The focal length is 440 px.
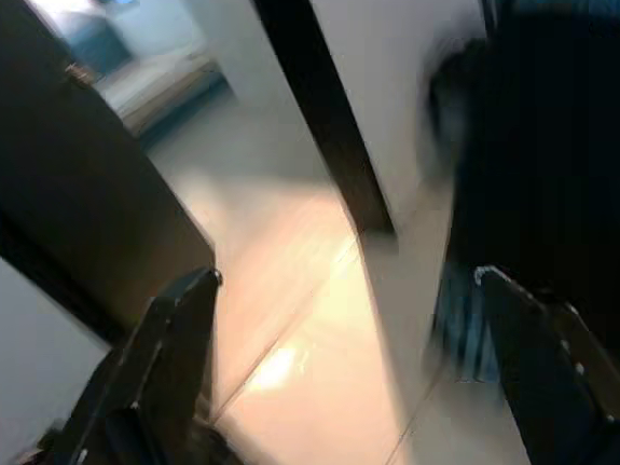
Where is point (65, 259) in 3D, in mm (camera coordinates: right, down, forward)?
(-489, 53, 869)

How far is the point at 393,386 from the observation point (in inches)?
39.47

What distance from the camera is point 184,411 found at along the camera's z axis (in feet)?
0.275

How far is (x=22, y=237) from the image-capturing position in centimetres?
81.9

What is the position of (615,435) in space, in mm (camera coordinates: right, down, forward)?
(46, 31, 65)

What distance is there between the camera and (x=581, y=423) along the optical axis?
70mm

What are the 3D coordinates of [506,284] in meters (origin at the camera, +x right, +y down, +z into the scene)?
(0.044, 0.012, 0.098)

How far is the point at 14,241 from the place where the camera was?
807 mm

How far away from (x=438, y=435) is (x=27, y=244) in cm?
89.5

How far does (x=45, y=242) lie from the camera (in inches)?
33.51

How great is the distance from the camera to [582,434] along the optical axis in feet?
0.231

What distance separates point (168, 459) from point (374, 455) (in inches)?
37.82

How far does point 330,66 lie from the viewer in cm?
104.9

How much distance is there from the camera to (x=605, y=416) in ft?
0.217
